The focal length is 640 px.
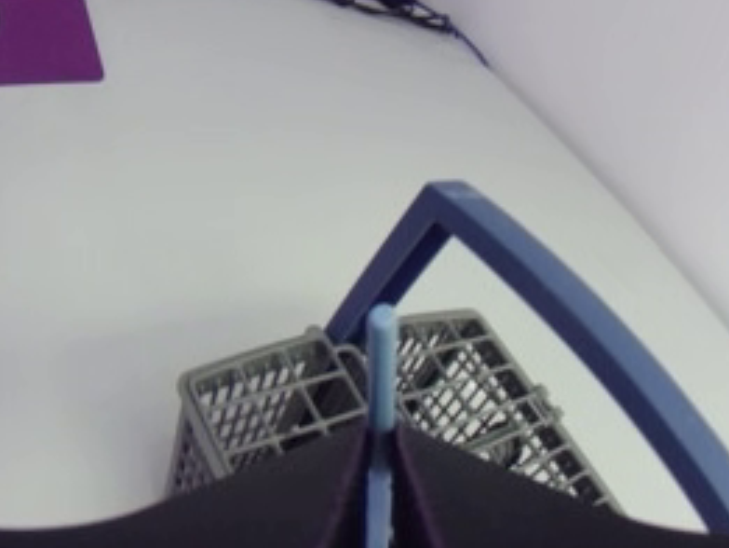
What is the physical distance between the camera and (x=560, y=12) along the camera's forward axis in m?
0.774

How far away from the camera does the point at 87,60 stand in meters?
0.542

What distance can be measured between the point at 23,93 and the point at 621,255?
0.607 metres

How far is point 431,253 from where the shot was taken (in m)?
0.210

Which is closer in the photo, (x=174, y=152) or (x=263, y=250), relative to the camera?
(x=263, y=250)

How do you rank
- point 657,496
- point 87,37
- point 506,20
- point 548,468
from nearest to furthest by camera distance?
point 548,468
point 657,496
point 87,37
point 506,20

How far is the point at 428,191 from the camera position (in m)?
0.194

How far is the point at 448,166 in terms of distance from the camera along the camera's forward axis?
2.075ft

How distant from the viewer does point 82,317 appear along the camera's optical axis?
1.168ft

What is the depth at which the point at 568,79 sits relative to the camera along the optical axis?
0.784 metres

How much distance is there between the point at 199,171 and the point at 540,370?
0.306m

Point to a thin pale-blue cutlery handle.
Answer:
[384,370]

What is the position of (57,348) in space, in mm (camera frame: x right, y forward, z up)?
(-177, 335, -42)

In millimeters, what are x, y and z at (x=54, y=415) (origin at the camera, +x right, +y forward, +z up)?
(-166, 305, -75)

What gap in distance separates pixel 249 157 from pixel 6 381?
28.6 cm

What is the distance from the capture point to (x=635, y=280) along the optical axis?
24.12 inches

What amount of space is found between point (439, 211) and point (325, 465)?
0.118 meters

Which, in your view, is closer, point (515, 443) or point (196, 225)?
point (515, 443)
